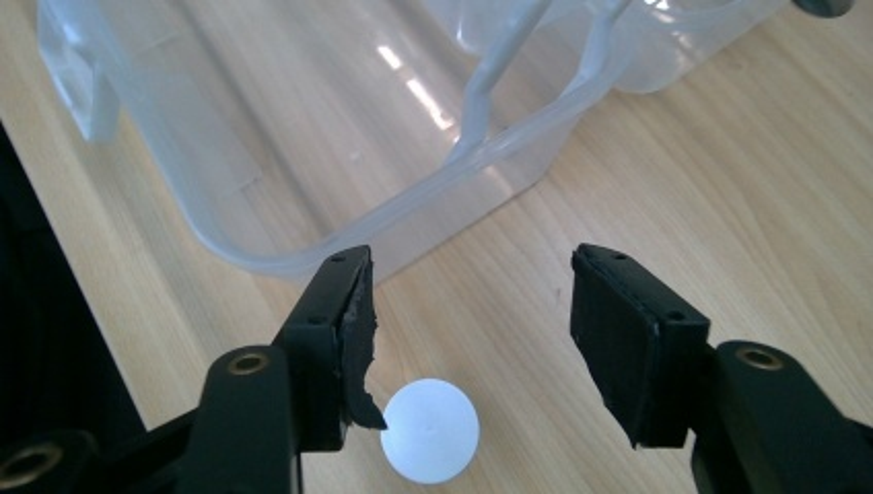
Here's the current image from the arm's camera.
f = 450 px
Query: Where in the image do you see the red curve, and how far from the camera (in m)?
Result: I can't see the red curve here.
